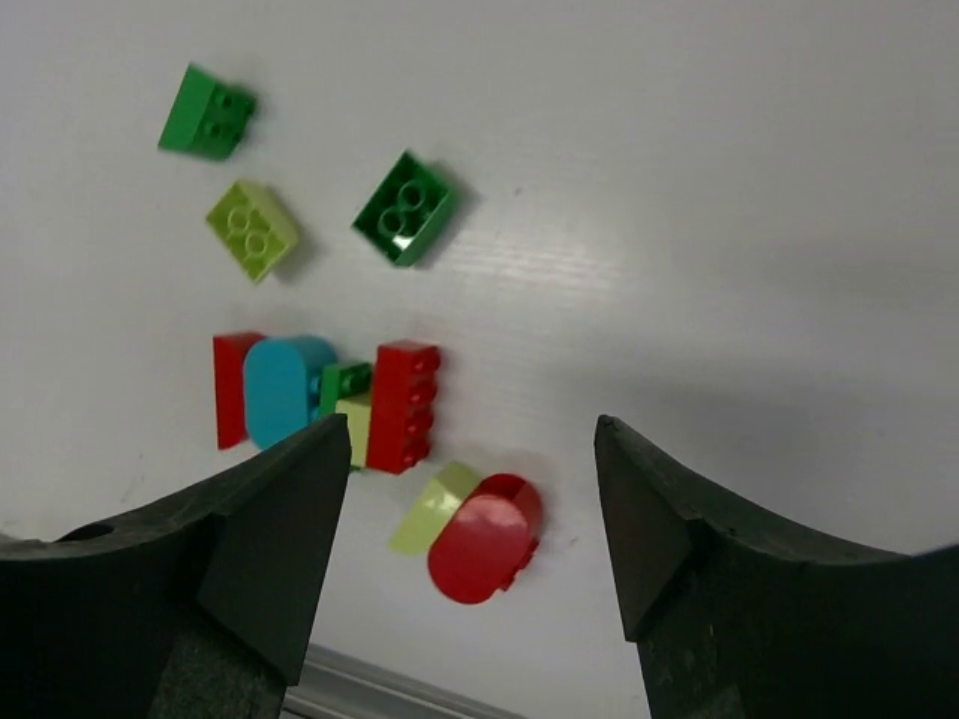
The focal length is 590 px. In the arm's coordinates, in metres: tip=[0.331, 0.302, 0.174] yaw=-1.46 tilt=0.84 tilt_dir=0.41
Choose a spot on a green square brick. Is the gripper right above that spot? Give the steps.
Green square brick: at (411, 205)
Going straight down, the gripper lands at: (578, 371)
Gap right in the image ≈ -0.080 m
Gap up in the image ≈ 0.080 m
Image right, in the arm's axes = (cos(yaw), sin(yaw)) = (cos(-1.46), sin(-1.46)) = (0.111, -0.994)
Image up, in the arm's axes = (-sin(yaw), cos(yaw)) = (0.994, 0.111)
Move = gap right × image right + gap up × image up = -0.080 × (0.111, -0.994) + 0.080 × (0.994, 0.111) = (0.071, 0.088) m
Target = tip + move = (0.331, 0.302) + (0.071, 0.088) = (0.402, 0.390) m
Length of the move = √(0.071² + 0.088²) = 0.113 m
Lined up (within 0.02 m)? 0.113 ≥ 0.02, so no
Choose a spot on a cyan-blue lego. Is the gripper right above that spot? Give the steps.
Cyan-blue lego: at (285, 366)
Going straight down, the gripper lands at: (578, 371)
Gap right in the image ≈ -0.145 m
Gap up in the image ≈ 0.001 m
Image right, in the arm's axes = (cos(yaw), sin(yaw)) = (cos(-1.46), sin(-1.46)) = (0.111, -0.994)
Image up, in the arm's axes = (-sin(yaw), cos(yaw)) = (0.994, 0.111)
Move = gap right × image right + gap up × image up = -0.145 × (0.111, -0.994) + 0.001 × (0.994, 0.111) = (-0.015, 0.144) m
Target = tip + move = (0.331, 0.302) + (-0.015, 0.144) = (0.316, 0.446) m
Length of the move = √((-0.015)² + 0.144²) = 0.145 m
Lined up (within 0.02 m)? 0.145 ≥ 0.02, so no
